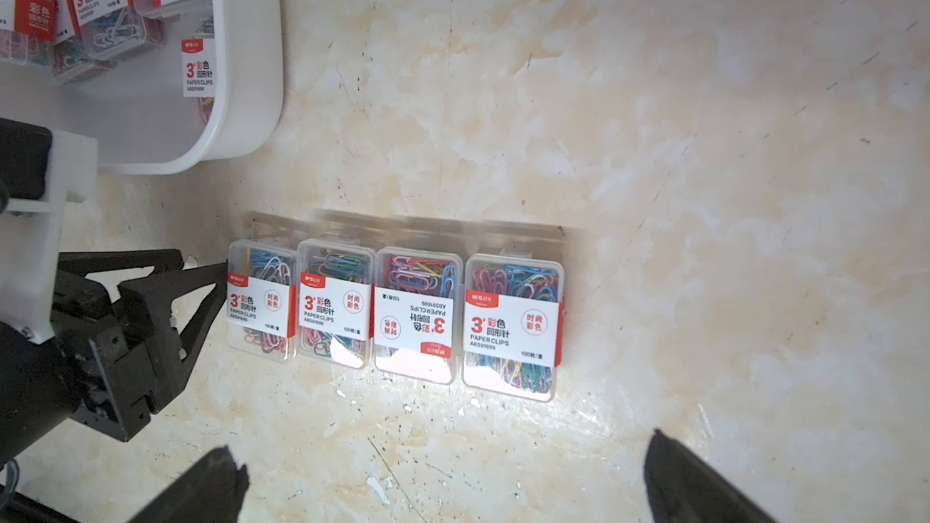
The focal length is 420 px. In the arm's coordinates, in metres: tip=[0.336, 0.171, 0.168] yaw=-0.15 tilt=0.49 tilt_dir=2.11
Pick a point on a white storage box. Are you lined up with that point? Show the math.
White storage box: at (245, 61)
Where the gripper would land: (525, 311)
Error right in the image ≈ -0.147 m
Error up in the image ≈ 0.120 m
Image right, in the arm's axes = (cos(yaw), sin(yaw)) = (cos(-0.15), sin(-0.15)) = (0.989, -0.149)
Image up, in the arm's axes = (-sin(yaw), cos(yaw)) = (0.149, 0.989)
Move = error right × image right + error up × image up = -0.147 × (0.989, -0.149) + 0.120 × (0.149, 0.989) = (-0.128, 0.141) m
Target = tip + move = (0.336, 0.171) + (-0.128, 0.141) = (0.208, 0.312) m
Length of the move = √((-0.128)² + 0.141²) = 0.190 m
Lined up (within 0.02 m)? 0.190 ≥ 0.02, so no
